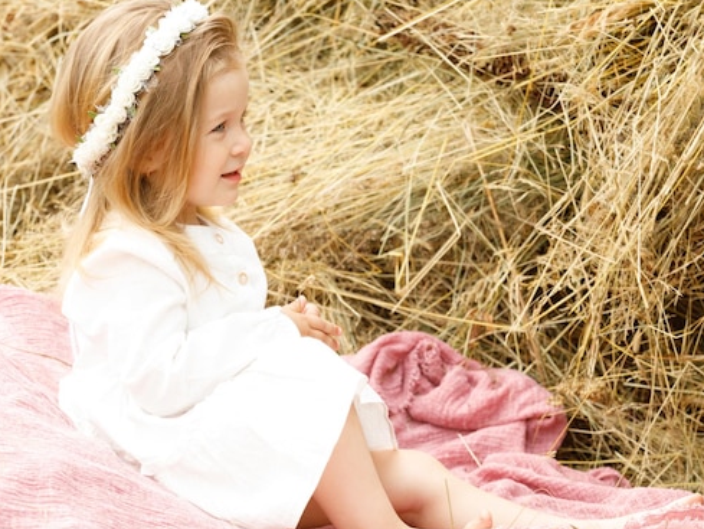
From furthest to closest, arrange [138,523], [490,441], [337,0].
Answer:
[337,0] → [490,441] → [138,523]

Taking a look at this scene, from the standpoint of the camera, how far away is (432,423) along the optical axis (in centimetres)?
294

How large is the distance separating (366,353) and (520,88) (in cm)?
78

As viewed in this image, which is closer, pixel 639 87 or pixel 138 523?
pixel 138 523

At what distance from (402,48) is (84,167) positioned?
1.32 m

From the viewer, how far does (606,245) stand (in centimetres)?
288

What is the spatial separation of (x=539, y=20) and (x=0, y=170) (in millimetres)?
1551

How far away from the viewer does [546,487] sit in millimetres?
2643

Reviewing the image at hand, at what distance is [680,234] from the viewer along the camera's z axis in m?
2.83

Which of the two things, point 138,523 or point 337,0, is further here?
point 337,0

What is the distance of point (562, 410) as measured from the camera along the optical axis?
293 centimetres

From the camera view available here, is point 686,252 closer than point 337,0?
Yes

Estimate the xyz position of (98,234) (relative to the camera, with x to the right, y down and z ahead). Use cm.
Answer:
(-46, -5, 243)

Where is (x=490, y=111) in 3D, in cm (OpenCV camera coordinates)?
(34, -37, 329)

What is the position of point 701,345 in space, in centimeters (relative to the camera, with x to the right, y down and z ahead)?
(77, 18, 300)

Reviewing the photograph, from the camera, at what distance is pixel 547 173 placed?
3.14 meters

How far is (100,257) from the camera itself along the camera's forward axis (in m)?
2.38

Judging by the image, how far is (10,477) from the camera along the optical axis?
2187 mm

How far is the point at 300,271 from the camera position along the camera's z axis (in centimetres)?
324

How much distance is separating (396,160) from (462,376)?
58 cm

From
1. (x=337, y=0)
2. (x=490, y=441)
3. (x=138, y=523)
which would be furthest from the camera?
(x=337, y=0)

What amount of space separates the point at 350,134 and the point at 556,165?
0.54 meters

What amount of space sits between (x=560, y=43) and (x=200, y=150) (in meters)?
1.04
